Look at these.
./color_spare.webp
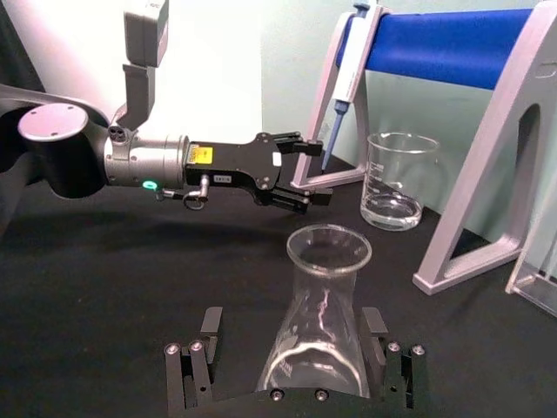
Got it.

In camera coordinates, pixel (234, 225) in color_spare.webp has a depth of 0.48 m.
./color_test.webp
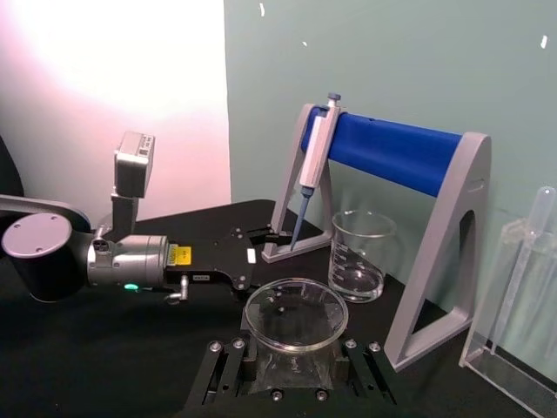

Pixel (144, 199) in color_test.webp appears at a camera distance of 1.05 m.
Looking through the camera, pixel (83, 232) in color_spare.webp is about 0.47 m away.
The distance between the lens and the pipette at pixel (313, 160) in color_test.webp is 0.50 m.
